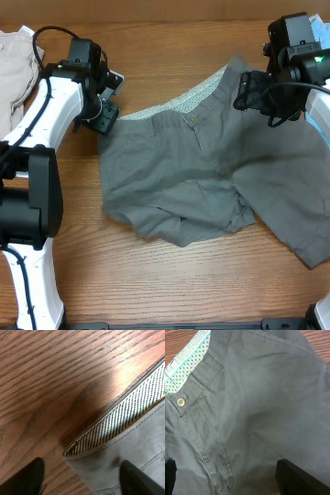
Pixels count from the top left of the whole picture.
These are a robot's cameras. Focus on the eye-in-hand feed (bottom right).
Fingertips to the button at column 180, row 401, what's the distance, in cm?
roughly 20.2 cm
